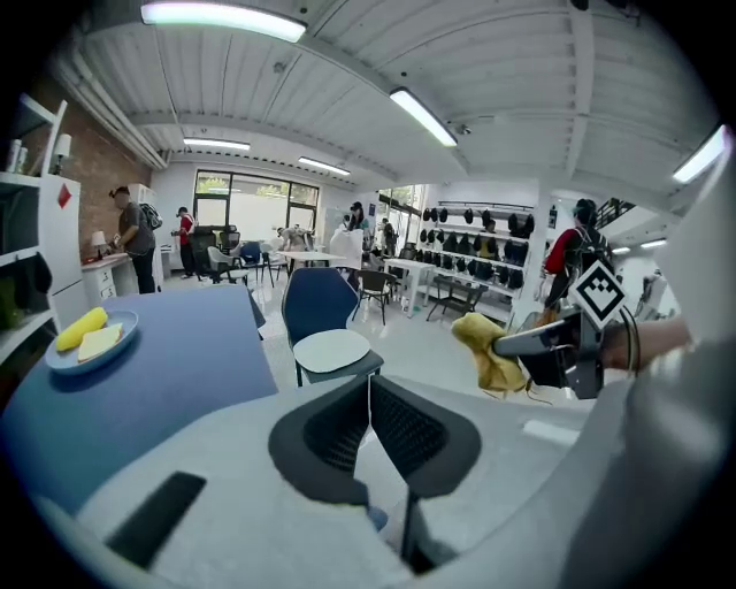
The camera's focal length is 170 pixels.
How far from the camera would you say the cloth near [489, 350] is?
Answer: Approximately 21.3 centimetres.
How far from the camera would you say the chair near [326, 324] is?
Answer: Approximately 101.9 centimetres.
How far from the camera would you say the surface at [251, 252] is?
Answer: Approximately 290.6 centimetres.
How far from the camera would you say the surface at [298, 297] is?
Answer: Approximately 88.5 centimetres.
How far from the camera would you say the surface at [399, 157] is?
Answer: Approximately 320.4 centimetres.
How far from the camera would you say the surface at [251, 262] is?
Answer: Approximately 287.2 centimetres.
